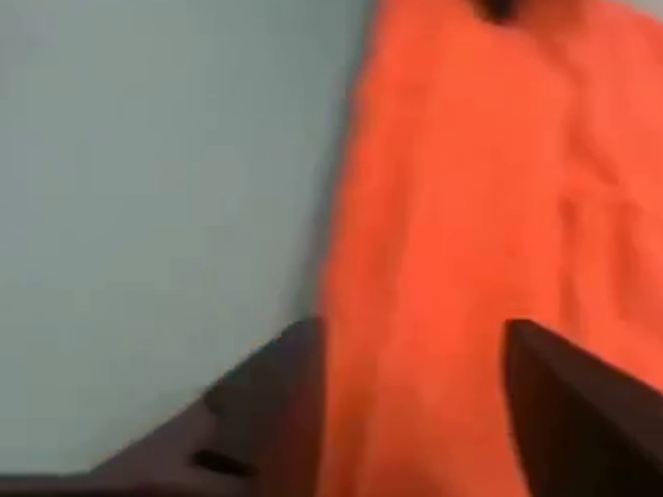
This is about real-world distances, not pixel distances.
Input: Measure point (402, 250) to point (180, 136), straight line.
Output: 2.8in
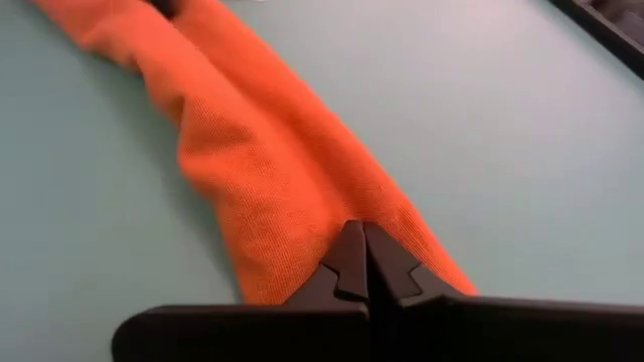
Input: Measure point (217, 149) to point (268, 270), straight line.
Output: 1.9in
